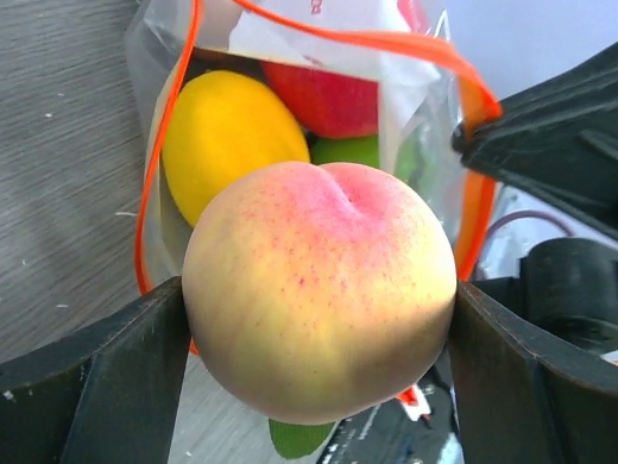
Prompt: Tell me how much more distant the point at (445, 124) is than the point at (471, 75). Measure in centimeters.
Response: 2.6 cm

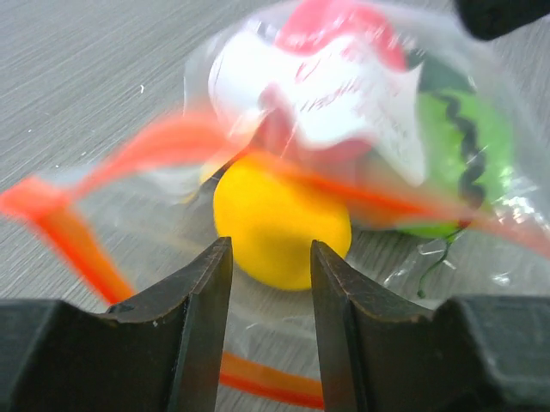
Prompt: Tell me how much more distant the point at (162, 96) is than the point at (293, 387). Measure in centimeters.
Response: 14.2 cm

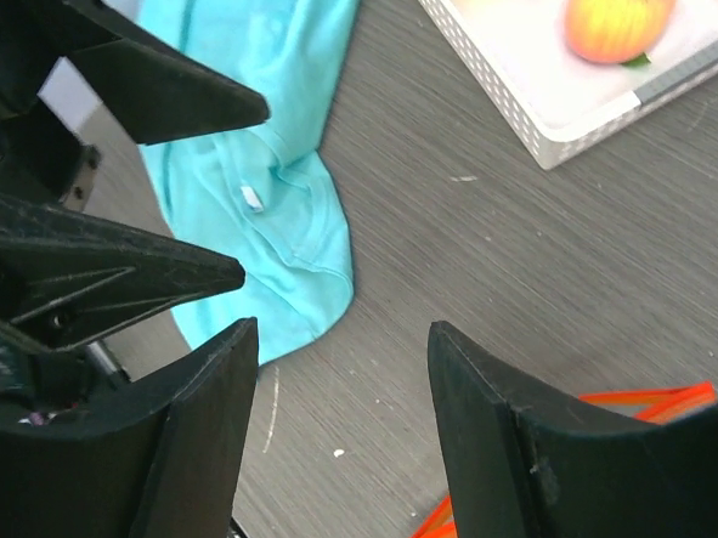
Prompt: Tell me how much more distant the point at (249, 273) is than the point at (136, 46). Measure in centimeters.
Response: 27.3 cm

